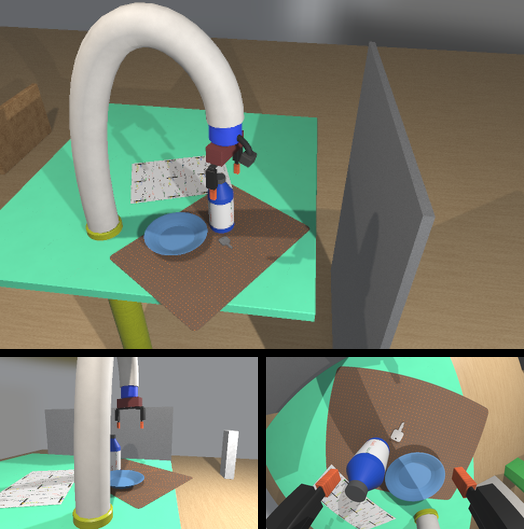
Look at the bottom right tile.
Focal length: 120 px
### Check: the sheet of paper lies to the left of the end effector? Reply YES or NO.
YES

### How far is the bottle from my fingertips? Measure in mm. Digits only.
79

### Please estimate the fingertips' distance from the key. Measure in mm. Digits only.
183

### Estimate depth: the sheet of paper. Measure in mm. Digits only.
362

